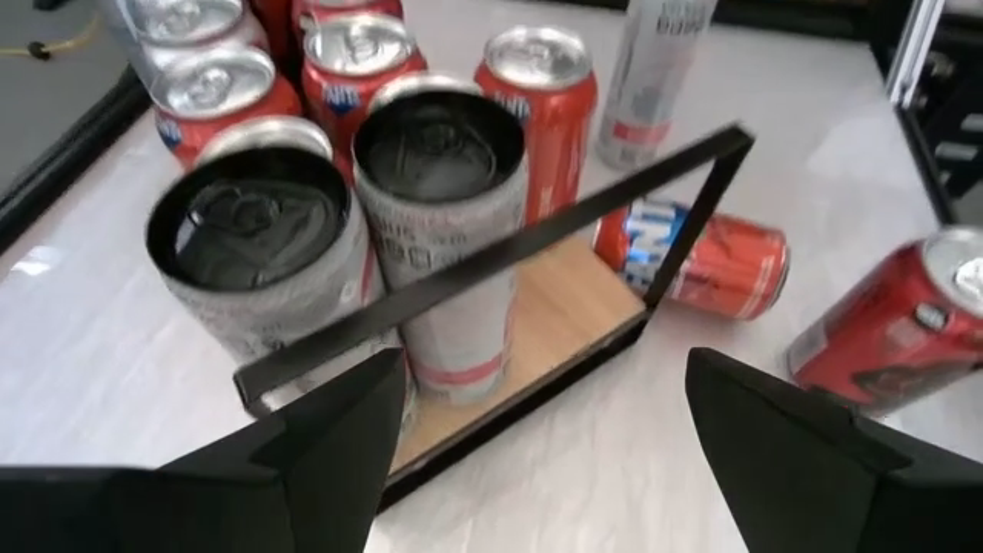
I need to know whether the white can at x=257, y=231 is too wide for fingers that open to 90 millimeters. Is it? -> no
Seen from the camera, does the red Coca-Cola can at x=893, y=344 have to move closer or farther to get over to the white can at x=257, y=231? -> closer
Horizontal direction for moving the red cola can at x=217, y=89 to the red Coca-Cola can at x=893, y=344? (left/right) -> right
right or left: where does the white can at x=257, y=231 have to go to get to the red Coca-Cola can at x=893, y=344? -> right
Is the white can at x=257, y=231 supposed to come closer to the camera or go farther from the camera to get to the red cola can at x=217, y=89? -> farther
On the screen, to get to the white can at x=257, y=231, which vertical direction does the red Coca-Cola can at x=893, y=344 need to take? -> up
To get the red Coca-Cola can at x=893, y=344 onto the red cola can at x=217, y=89, is the required image direction down or up? -> up
